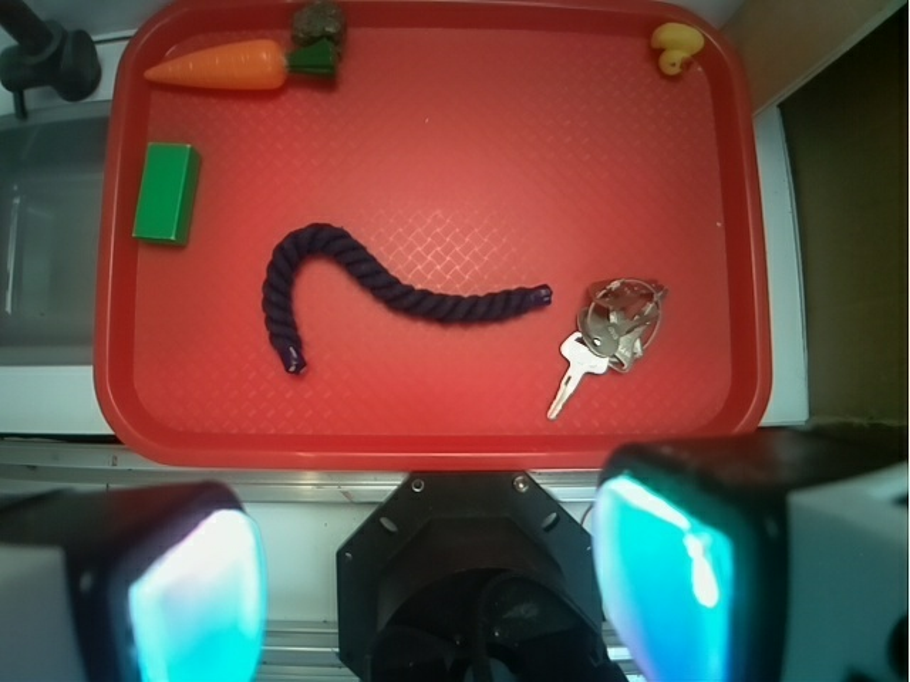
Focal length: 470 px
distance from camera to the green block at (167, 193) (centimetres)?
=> Close to 27 centimetres.
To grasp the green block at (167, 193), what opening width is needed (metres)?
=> I'd put it at 0.03 metres.
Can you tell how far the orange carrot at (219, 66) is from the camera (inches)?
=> Depth: 11 inches.
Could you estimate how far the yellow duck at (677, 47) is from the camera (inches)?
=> About 11 inches.
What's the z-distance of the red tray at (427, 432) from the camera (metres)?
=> I'd say 0.28 metres.
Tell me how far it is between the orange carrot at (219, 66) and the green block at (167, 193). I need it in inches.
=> Best guess: 3 inches.
